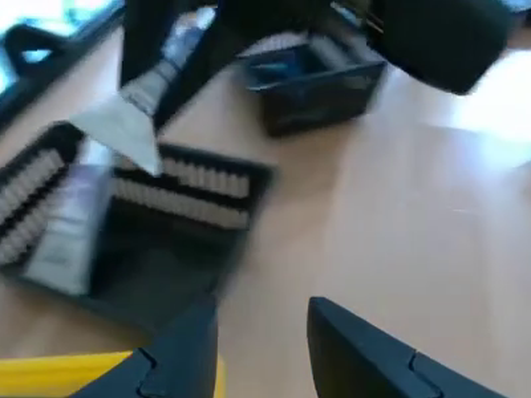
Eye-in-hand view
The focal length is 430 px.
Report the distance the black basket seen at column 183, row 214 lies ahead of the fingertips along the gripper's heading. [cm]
16.8 cm
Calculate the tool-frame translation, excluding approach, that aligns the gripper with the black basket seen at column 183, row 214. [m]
0.035 m to the left and 0.023 m down
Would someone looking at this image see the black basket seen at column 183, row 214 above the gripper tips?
yes
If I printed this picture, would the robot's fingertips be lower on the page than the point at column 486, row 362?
no
